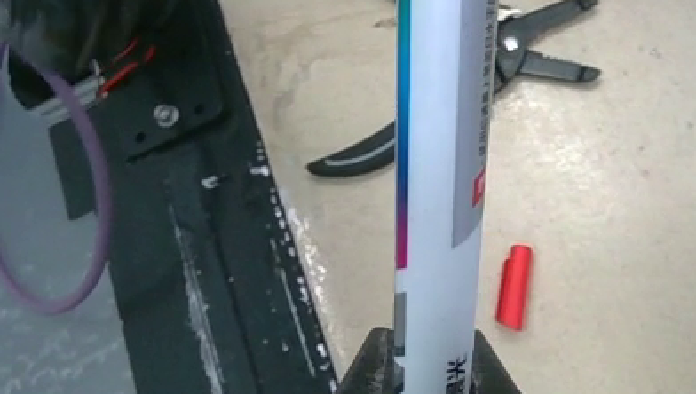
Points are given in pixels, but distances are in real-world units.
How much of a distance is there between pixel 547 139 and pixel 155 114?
0.749 ft

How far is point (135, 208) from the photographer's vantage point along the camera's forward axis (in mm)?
468

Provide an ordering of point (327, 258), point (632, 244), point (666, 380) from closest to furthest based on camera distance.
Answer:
point (666, 380) → point (632, 244) → point (327, 258)

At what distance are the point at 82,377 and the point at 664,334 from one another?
1.041 ft

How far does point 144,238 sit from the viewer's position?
18.08 inches

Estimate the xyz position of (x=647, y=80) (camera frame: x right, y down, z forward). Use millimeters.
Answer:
(153, -59, 384)

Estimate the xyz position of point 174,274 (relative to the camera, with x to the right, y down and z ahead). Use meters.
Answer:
(-0.096, 0.044, 0.445)

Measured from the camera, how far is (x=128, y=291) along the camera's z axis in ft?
1.48

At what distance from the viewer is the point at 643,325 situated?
0.35 metres

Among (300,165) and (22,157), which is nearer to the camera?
(300,165)

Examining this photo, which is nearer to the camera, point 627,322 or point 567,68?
point 627,322

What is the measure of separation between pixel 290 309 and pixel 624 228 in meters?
0.18

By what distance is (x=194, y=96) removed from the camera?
471 mm

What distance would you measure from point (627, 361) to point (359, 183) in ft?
0.56

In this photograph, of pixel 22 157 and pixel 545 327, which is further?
pixel 22 157

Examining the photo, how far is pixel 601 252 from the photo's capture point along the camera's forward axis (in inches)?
14.47

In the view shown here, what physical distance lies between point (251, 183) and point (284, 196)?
0.073 feet

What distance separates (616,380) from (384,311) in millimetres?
122

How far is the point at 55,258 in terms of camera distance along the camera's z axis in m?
0.48

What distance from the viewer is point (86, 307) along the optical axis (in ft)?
1.51

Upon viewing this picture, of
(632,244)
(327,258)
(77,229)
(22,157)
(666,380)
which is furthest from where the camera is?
(22,157)

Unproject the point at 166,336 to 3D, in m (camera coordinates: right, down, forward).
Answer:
(-0.099, 0.078, 0.434)

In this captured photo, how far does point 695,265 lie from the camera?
1.147 feet
